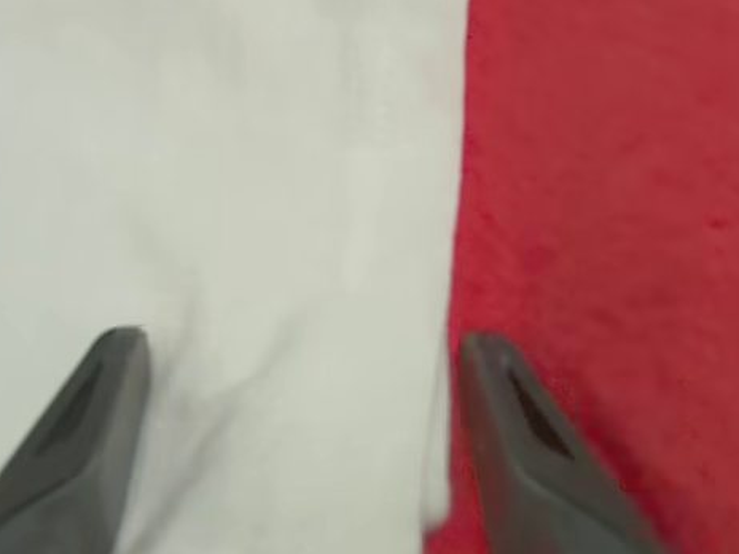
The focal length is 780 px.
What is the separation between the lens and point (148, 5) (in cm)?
13.1

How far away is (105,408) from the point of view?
8.8cm

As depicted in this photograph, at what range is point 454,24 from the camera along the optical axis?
0.416 feet

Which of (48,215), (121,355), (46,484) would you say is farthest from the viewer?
(48,215)

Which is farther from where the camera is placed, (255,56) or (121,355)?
(255,56)

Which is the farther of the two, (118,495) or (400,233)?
(400,233)

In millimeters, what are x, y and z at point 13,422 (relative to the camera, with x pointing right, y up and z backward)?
(-51, -21, -106)

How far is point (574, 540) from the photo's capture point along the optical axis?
3.04 inches

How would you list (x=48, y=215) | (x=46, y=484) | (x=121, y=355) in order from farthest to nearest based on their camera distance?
(x=48, y=215)
(x=121, y=355)
(x=46, y=484)

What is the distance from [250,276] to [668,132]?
0.061 m

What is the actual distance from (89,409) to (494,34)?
3.29 inches

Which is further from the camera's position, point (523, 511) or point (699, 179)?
point (699, 179)

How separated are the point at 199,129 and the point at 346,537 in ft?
0.221

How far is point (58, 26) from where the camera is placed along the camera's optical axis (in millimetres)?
131

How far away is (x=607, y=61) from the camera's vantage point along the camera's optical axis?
4.70 inches

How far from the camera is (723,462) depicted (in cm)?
9.6

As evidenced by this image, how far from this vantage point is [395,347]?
108 mm

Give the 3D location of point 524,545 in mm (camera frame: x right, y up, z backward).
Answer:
(16, -28, -83)

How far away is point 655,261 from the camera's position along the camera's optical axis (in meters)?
0.108

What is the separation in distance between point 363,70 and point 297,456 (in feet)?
0.202

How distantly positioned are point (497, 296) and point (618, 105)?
33 millimetres

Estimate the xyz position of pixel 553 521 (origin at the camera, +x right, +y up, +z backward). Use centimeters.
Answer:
(1.8, -2.4, -7.9)
